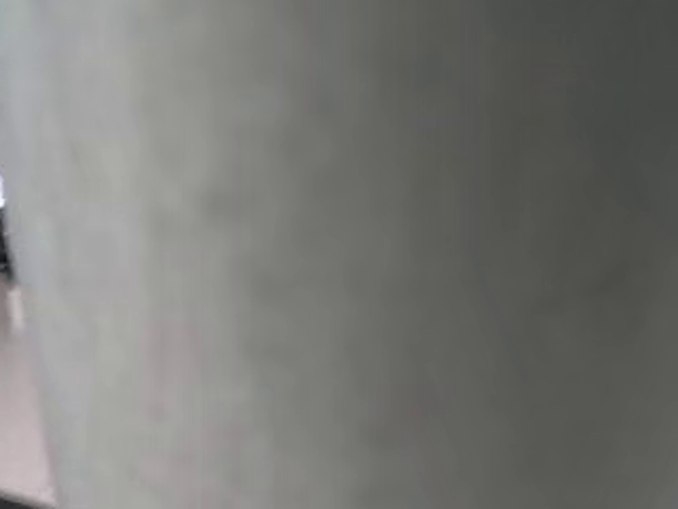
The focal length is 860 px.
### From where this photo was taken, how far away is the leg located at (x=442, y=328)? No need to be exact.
47 millimeters

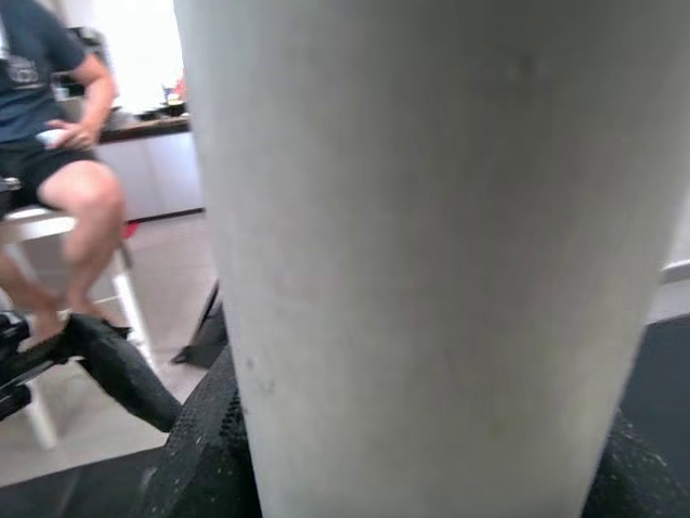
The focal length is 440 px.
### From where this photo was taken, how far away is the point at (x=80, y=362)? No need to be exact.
187 millimeters

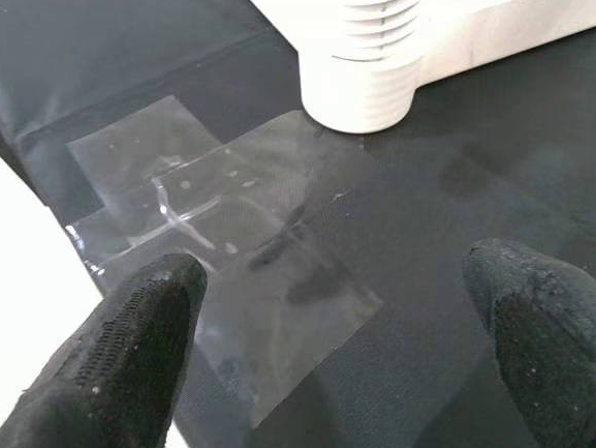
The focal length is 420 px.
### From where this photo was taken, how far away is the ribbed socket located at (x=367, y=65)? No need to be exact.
195 millimeters

